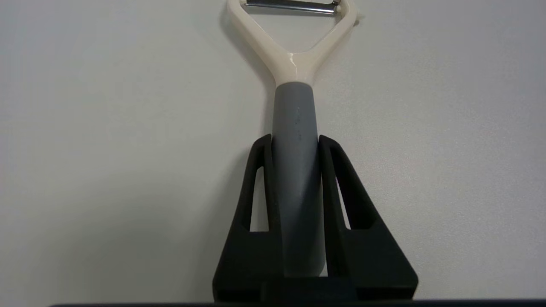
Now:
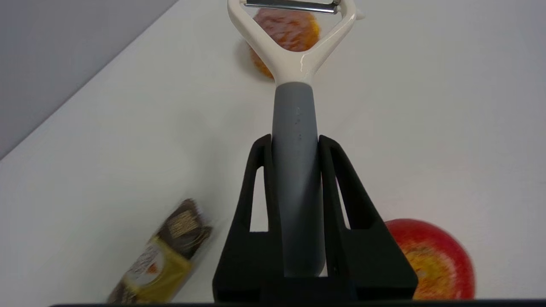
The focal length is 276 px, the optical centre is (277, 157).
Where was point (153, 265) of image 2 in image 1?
out of view
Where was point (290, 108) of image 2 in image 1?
moved
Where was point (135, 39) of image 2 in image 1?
out of view
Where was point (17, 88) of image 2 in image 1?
out of view
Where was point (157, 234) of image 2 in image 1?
out of view
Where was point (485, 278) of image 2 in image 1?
out of view
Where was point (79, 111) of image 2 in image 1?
out of view
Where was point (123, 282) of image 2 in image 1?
out of view
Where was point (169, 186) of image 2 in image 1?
out of view
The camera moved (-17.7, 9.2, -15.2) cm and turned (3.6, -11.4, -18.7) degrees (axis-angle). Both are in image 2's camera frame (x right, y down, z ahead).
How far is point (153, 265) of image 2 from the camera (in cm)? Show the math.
Same point in image 1: out of view, so can't triangulate
Depth: about 22.5 cm
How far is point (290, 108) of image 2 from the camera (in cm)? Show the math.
Same point in image 1: it moved, so can't triangulate
Depth: about 12.2 cm
